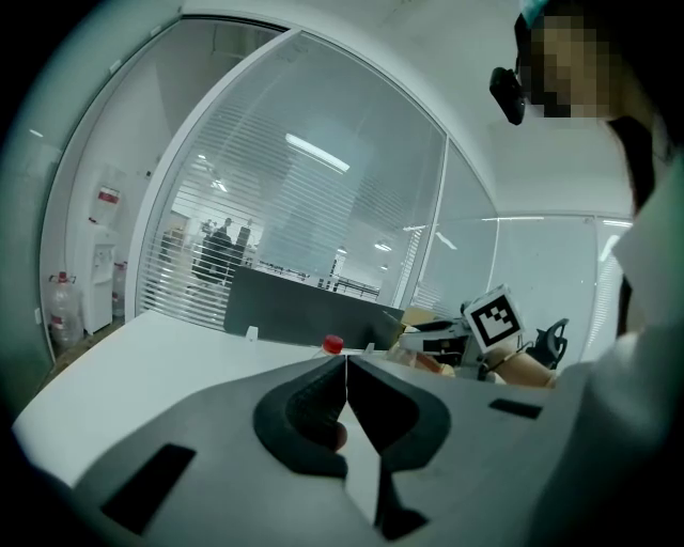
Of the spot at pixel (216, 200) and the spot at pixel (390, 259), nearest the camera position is the spot at pixel (216, 200).
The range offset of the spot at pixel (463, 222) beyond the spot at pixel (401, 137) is 0.334 meters.
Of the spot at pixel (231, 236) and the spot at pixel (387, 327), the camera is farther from the spot at pixel (387, 327).
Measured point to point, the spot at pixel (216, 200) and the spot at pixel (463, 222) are 1.526 meters apart.
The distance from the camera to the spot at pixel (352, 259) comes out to 0.734 meters.
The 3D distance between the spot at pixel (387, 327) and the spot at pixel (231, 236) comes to 0.810 meters.
